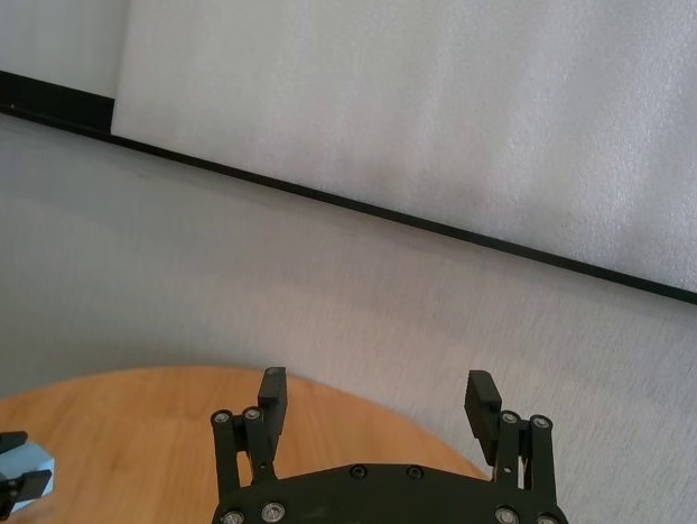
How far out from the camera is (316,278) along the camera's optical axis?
56.3 centimetres

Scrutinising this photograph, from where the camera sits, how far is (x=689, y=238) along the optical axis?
0.425 meters

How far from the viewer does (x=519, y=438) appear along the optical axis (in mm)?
138

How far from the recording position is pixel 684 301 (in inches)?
16.97

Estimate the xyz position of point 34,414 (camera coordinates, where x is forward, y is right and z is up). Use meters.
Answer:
(0.414, -0.299, -0.145)

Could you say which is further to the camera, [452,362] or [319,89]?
[452,362]

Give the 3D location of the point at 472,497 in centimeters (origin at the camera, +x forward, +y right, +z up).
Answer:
(10.1, 2.8, -5.4)

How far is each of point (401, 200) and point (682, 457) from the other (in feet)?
1.384

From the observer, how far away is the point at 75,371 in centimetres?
70.9

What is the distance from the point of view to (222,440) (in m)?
0.134

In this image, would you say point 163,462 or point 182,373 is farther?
point 182,373

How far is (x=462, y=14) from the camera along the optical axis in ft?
1.452

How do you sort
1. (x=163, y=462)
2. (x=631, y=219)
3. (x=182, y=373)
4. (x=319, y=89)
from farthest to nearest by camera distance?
(x=182, y=373) → (x=319, y=89) → (x=631, y=219) → (x=163, y=462)

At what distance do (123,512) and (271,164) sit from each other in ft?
1.207

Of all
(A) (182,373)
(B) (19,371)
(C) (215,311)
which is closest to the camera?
(A) (182,373)

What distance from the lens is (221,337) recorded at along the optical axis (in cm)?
62.0

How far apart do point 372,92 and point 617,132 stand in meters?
0.247

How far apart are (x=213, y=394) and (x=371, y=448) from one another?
19.2 centimetres

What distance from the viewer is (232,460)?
5.03 inches

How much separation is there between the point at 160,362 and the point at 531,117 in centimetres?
59.3

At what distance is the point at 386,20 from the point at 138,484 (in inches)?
19.66

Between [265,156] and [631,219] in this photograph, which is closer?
[631,219]

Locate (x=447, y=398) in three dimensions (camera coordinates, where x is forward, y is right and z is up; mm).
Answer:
(548, 123, -170)
